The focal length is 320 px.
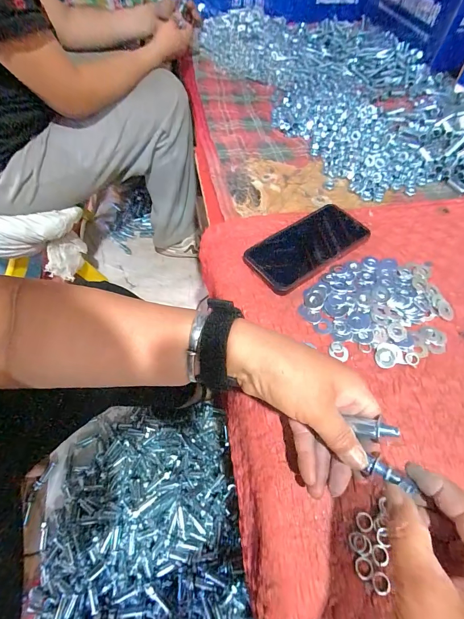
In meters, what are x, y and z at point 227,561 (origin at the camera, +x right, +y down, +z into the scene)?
(-0.007, 0.425, 0.535)

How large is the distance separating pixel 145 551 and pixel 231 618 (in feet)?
0.592

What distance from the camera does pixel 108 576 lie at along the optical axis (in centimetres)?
54.0

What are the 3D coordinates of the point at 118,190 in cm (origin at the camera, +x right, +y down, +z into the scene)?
(-39.5, -41.3, 110.6)

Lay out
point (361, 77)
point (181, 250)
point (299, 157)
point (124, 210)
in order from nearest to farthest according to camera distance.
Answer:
point (299, 157) → point (361, 77) → point (181, 250) → point (124, 210)

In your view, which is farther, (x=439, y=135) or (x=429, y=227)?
(x=439, y=135)

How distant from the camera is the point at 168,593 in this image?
52.5cm

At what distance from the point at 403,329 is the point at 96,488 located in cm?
64.2

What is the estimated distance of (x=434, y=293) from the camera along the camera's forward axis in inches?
15.23

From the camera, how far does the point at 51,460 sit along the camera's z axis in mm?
681

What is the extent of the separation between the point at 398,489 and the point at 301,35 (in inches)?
43.40

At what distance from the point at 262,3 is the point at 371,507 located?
125.0cm

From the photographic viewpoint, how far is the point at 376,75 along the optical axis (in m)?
0.757

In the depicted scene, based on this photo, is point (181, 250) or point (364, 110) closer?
point (364, 110)

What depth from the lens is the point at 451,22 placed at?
0.734m

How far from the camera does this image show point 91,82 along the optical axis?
1.887 feet

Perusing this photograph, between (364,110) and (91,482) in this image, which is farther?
(91,482)

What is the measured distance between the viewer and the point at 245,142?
561 mm

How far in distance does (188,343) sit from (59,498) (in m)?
0.619

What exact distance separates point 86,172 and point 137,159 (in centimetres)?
12.1

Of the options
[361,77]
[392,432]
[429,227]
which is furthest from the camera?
[361,77]

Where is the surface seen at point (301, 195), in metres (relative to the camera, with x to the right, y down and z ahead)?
(0.107, -0.176, 0.491)

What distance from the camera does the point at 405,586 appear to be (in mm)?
168
